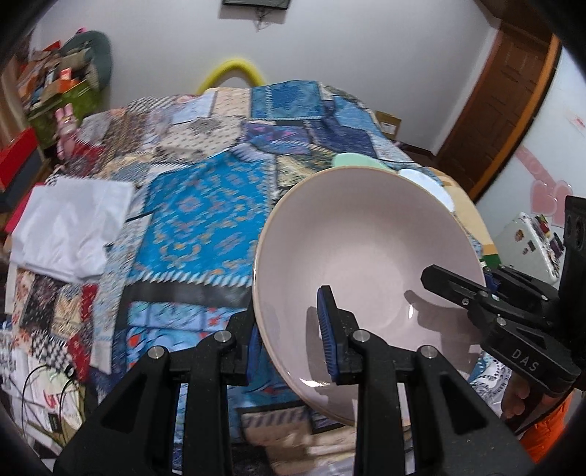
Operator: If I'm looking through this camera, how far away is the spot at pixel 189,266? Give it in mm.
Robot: 249 millimeters.
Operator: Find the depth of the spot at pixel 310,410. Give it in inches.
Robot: 6.8 inches.
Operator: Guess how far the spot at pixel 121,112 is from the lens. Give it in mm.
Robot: 609 millimeters.
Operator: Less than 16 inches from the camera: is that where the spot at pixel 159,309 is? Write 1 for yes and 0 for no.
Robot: 1
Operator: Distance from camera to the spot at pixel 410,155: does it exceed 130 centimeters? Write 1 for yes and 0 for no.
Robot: 1
